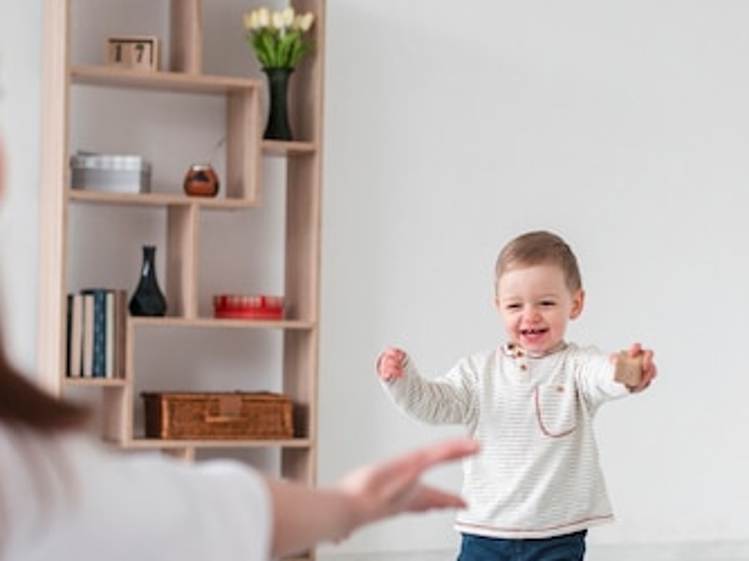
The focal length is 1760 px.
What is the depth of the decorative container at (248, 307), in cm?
527.7
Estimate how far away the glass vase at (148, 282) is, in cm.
516.8
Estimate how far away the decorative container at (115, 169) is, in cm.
514.1
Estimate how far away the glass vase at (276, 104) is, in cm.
524.2
